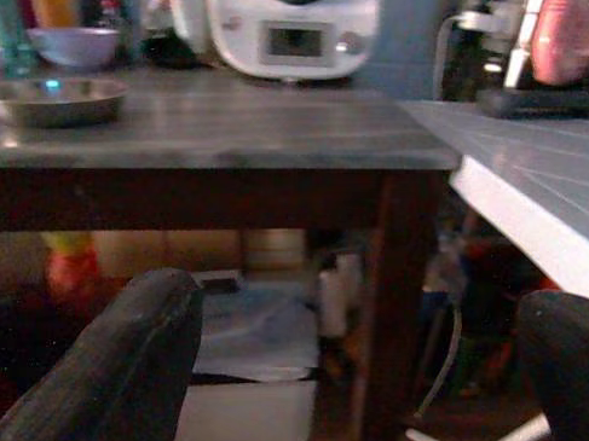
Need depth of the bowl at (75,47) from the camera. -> It's roughly 81.8 centimeters from the lens.
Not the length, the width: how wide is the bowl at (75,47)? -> It's about 6.8 centimeters across.
